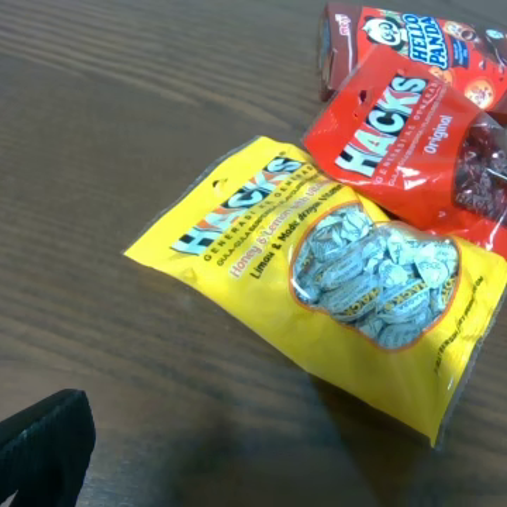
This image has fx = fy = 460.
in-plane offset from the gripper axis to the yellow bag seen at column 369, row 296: 1.2 in right, 1.0 in down.
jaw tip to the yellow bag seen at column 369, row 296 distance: 3.9 in.
